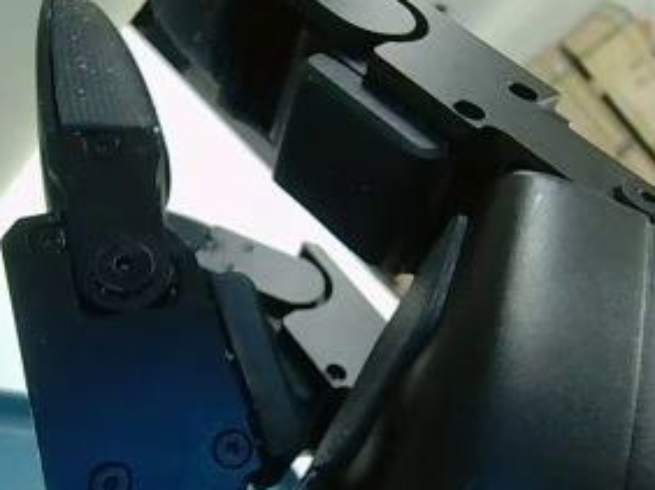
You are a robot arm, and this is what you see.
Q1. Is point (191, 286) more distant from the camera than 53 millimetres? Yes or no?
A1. Yes.

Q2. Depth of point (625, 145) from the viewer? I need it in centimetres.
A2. About 323.9 centimetres.

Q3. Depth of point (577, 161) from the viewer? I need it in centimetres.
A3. It's roughly 9.5 centimetres from the lens.

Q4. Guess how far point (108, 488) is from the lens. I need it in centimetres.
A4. 6.8 centimetres or so.

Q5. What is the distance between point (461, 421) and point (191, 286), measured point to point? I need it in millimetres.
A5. Somewhere around 35 millimetres.

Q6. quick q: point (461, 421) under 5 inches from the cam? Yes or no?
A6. Yes.

